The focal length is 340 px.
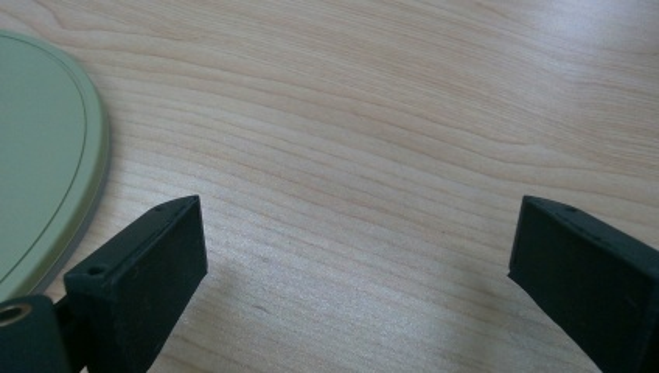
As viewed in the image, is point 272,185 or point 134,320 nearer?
point 134,320

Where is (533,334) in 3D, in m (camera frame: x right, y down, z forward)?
(0.061, 0.044, 0.100)

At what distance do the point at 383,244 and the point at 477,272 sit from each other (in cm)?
3.2

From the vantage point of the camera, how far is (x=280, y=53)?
0.521ft

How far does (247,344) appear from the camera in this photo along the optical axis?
0.096 m

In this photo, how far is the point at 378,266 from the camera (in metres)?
0.109

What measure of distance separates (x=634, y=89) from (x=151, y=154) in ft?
0.698

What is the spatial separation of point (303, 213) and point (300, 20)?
10.9 cm

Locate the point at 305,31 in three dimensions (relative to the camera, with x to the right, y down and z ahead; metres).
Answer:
(-0.011, -0.077, 0.167)

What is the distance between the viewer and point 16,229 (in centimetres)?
10.2

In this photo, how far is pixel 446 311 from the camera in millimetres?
102

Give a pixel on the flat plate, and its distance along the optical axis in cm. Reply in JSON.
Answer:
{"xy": [38, 148], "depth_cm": 11.7}

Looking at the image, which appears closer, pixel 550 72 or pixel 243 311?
pixel 243 311

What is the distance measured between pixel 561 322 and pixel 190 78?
0.156m

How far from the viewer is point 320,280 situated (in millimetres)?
106

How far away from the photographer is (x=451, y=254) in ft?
0.367

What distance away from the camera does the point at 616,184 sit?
0.128 m
